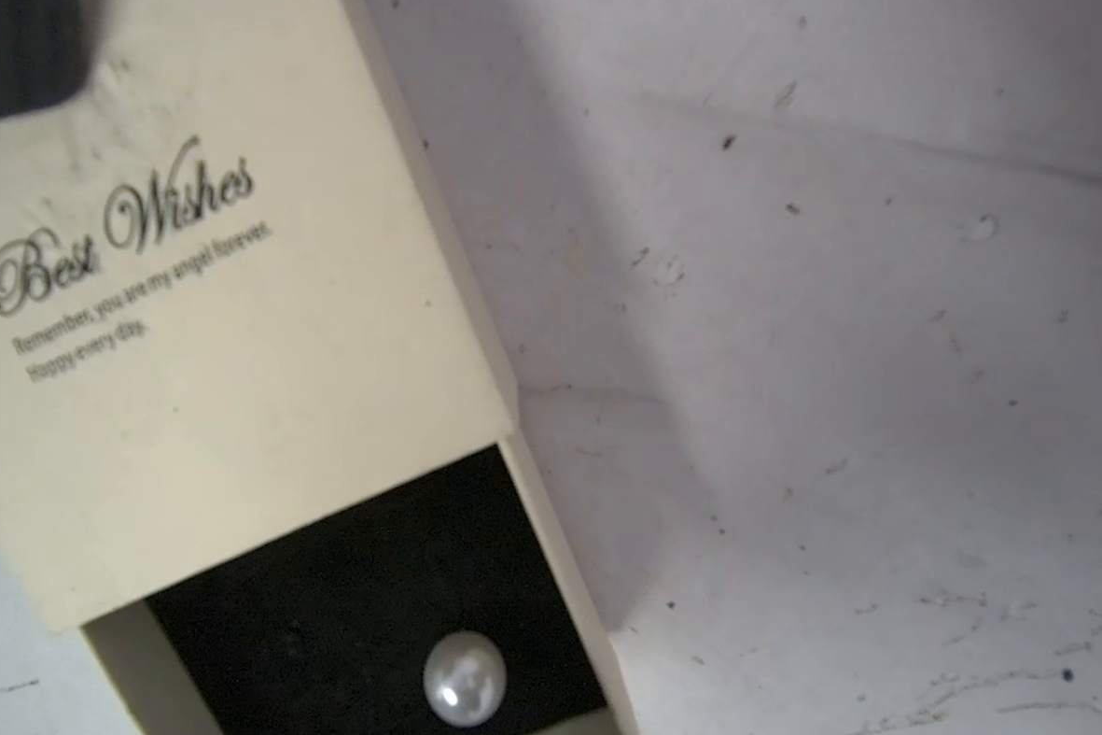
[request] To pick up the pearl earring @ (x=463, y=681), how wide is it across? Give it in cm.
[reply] 1.5 centimetres.
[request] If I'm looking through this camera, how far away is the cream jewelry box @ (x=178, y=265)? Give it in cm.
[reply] 8.5 centimetres.
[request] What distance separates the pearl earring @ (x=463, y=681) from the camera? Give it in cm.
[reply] 11.0 centimetres.
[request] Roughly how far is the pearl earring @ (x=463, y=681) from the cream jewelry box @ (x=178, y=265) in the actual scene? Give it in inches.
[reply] 3.0 inches.
